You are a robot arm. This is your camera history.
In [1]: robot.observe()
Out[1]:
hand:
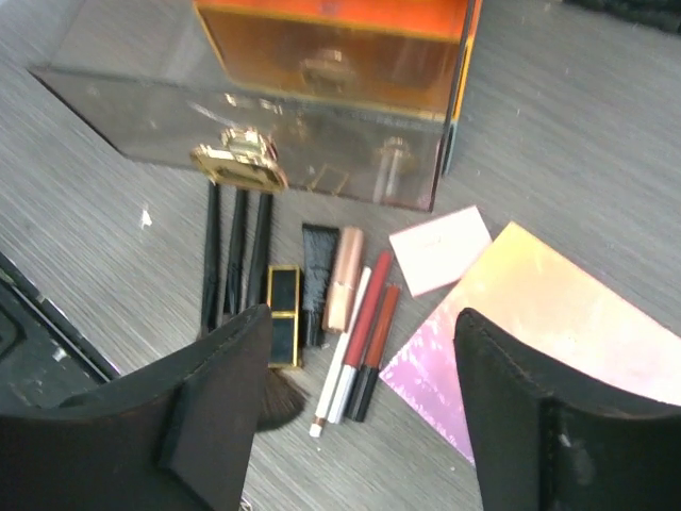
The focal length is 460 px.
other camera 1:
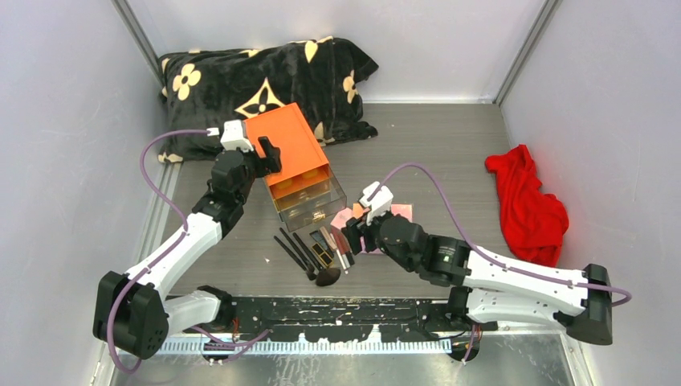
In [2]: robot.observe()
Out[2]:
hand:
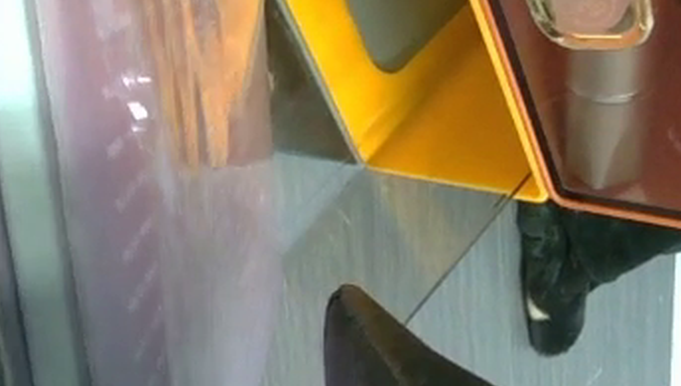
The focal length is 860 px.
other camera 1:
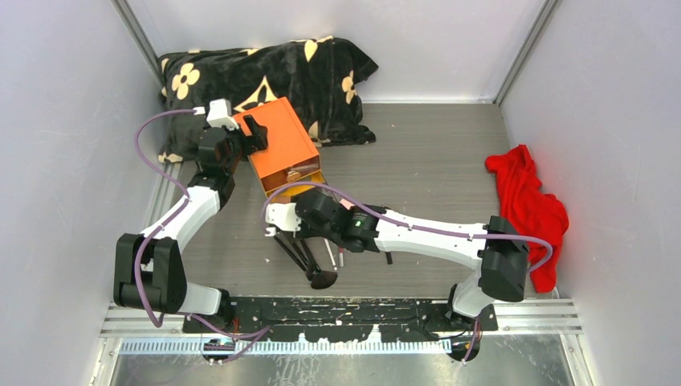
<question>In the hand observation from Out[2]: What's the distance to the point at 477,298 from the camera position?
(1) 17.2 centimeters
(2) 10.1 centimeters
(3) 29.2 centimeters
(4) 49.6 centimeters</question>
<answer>4</answer>
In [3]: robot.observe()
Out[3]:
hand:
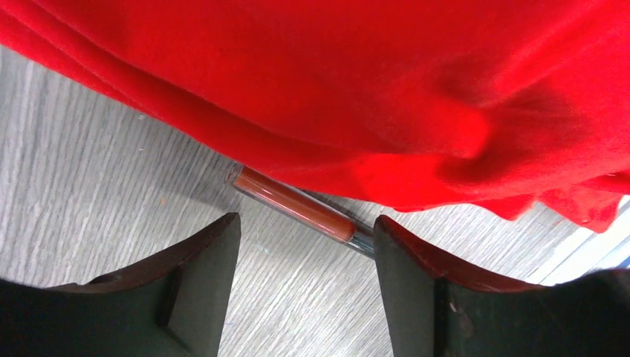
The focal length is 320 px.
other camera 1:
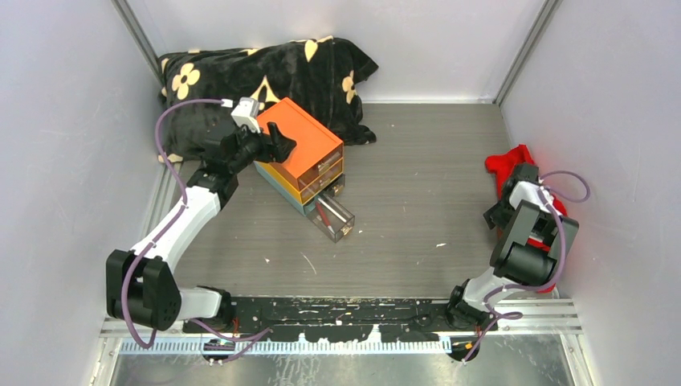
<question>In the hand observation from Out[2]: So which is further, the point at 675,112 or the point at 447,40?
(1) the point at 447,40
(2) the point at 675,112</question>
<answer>1</answer>
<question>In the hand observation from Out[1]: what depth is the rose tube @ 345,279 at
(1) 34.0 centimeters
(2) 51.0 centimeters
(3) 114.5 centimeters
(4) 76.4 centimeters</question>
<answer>1</answer>
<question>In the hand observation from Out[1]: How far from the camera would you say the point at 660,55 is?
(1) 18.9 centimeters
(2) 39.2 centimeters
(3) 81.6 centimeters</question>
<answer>2</answer>
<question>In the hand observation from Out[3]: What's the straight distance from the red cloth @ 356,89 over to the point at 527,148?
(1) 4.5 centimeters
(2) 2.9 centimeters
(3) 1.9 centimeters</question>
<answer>1</answer>
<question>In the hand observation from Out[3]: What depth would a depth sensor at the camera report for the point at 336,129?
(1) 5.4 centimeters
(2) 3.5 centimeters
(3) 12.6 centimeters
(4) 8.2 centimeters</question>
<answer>4</answer>
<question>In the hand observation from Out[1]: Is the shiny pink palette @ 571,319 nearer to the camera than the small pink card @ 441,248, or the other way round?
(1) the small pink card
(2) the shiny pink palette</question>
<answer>2</answer>
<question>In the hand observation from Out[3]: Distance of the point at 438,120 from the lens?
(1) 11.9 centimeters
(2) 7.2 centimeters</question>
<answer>2</answer>
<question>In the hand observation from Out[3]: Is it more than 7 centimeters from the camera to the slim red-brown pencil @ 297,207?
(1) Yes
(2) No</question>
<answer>1</answer>
